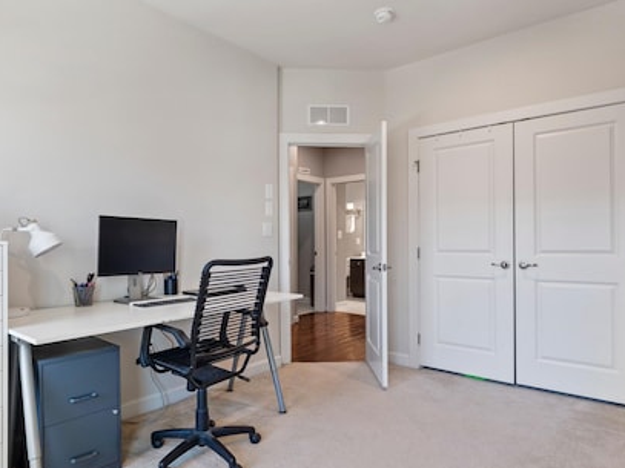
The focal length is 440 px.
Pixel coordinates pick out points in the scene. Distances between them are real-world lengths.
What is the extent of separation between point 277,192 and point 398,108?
1342 millimetres

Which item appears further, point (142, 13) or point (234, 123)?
point (234, 123)

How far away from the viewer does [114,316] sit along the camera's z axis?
2.05 metres

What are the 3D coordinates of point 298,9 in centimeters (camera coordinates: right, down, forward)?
(-10, -151, 298)

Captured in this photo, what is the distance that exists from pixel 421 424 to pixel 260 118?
2.60m

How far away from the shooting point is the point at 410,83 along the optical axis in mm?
3954

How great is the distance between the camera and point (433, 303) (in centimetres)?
381

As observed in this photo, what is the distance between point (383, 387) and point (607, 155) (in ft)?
7.26

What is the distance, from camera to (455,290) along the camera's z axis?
3.71 meters

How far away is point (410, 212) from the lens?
3.92 metres

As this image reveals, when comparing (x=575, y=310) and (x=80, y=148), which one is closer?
(x=80, y=148)

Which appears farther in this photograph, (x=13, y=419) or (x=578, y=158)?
(x=578, y=158)

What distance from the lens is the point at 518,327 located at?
341 cm

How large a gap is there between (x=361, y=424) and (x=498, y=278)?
164cm

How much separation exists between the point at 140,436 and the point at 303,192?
4861 millimetres

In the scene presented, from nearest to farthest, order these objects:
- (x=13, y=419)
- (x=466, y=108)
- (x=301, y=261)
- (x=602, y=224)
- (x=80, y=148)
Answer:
(x=13, y=419), (x=80, y=148), (x=602, y=224), (x=466, y=108), (x=301, y=261)

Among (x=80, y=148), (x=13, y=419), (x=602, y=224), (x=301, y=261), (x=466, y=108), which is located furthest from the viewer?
(x=301, y=261)

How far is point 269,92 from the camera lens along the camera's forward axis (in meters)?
3.79

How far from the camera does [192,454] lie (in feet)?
7.29

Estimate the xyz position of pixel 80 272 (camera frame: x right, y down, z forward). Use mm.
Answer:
(-1364, 225, 2482)

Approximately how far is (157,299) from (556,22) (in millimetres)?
3337

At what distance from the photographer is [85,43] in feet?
8.23

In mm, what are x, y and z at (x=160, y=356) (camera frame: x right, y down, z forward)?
(-782, 629, 2184)
